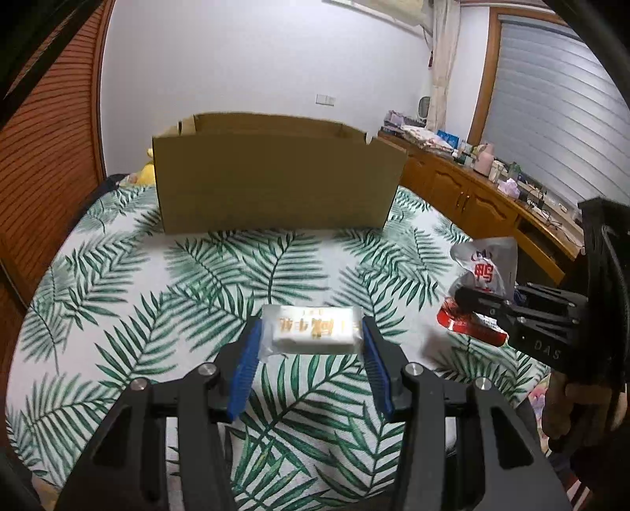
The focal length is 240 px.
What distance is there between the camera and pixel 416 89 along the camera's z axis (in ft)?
6.002

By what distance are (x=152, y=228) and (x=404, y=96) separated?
2.521 metres

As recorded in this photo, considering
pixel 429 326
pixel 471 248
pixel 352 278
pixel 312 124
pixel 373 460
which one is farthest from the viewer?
pixel 312 124

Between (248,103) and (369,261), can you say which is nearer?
(369,261)

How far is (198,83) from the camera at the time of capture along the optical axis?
132.7cm

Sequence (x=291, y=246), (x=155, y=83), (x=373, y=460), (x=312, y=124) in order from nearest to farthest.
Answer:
(x=373, y=460) < (x=291, y=246) < (x=312, y=124) < (x=155, y=83)

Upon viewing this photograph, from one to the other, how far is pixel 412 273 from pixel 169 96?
206.1cm

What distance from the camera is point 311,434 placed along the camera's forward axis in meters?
0.125

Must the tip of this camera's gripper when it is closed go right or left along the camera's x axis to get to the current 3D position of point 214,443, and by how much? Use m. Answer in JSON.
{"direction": "left", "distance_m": 0.026}

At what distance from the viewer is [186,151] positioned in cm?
20.3

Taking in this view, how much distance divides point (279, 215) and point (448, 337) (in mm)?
237

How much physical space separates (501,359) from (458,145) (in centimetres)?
203.7

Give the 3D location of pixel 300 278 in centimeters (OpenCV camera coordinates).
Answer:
(-1.3, 1.8, 24.1)

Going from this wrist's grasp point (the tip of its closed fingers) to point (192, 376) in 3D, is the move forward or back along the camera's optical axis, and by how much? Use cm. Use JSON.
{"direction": "back", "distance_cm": 6.5}

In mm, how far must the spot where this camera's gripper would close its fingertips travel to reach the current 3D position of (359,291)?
120

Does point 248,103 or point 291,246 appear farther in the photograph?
point 248,103

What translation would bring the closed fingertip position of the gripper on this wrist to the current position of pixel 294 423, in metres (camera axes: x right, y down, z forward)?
(-0.012, 0.070, 0.000)

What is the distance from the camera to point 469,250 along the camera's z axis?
0.590 feet

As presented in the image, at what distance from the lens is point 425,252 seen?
0.325 m

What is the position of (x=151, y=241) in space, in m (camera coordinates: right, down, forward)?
(-0.195, -0.023, 0.245)

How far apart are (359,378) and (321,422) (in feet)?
0.152

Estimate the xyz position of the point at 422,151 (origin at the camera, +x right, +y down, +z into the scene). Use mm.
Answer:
(845, -840, 1592)

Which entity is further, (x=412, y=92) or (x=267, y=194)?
(x=412, y=92)

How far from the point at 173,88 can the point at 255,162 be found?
1898mm

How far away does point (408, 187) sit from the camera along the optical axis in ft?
5.957

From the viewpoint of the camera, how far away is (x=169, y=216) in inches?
9.68

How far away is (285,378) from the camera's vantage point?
0.157 meters
